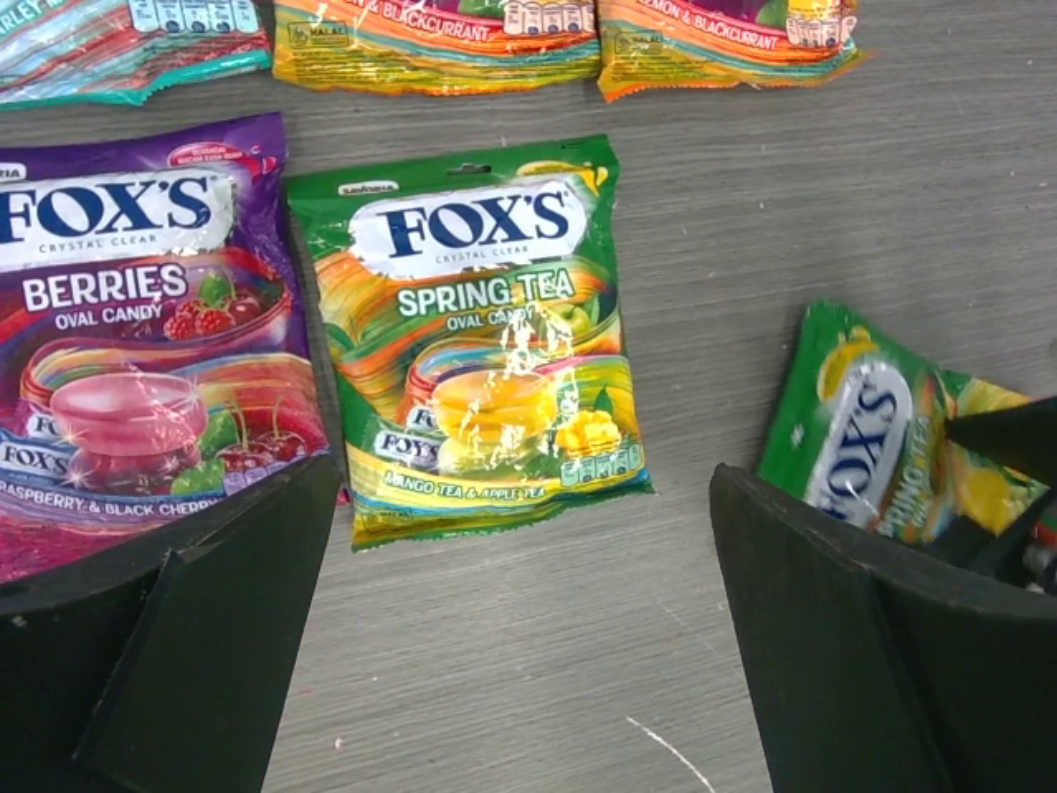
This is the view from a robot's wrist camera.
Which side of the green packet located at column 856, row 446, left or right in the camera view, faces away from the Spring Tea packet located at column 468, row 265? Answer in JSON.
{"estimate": "right"}

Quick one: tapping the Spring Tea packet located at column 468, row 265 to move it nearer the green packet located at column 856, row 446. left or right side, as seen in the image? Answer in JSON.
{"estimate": "left"}

